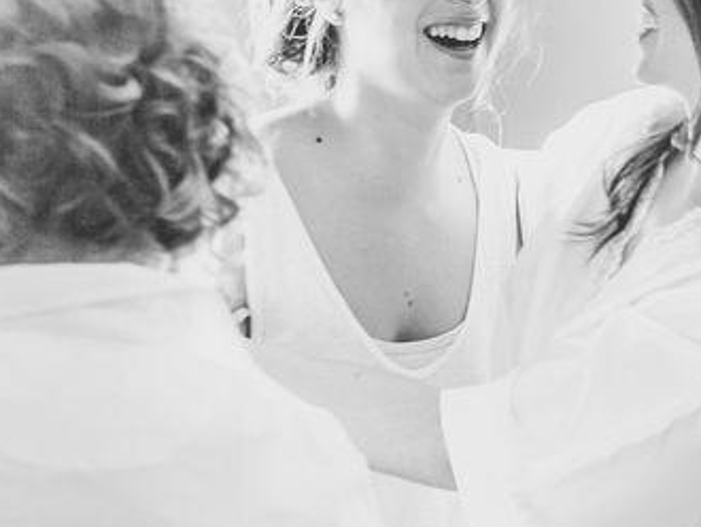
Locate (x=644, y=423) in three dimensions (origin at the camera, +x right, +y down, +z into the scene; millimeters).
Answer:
(225, 123, 1456)

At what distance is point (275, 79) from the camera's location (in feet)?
6.82

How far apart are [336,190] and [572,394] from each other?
52 cm

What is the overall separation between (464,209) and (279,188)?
22 centimetres

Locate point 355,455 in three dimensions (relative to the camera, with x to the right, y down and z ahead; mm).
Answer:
(3, 111, 1113)

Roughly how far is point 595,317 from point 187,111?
1.82 ft

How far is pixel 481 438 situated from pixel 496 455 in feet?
0.06

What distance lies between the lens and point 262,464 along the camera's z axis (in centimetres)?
105

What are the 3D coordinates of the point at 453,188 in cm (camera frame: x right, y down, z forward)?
(11, -8, 203)

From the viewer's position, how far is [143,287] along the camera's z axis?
1.07 m

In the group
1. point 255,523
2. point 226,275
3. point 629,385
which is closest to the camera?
point 255,523

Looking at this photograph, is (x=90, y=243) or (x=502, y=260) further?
(x=502, y=260)

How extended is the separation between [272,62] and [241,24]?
1.87ft

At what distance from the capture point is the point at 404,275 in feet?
6.40

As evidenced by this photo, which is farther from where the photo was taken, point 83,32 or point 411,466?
point 411,466

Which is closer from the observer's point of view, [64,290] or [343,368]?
[64,290]

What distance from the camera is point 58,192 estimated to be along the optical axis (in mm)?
1072

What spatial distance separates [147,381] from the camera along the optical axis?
1.04 m

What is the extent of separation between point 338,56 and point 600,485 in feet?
2.30

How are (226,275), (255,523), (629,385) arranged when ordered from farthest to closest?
(226,275) → (629,385) → (255,523)

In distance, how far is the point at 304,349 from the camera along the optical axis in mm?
1871

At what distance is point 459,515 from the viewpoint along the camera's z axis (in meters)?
1.86

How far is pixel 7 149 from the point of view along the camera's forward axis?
1060mm
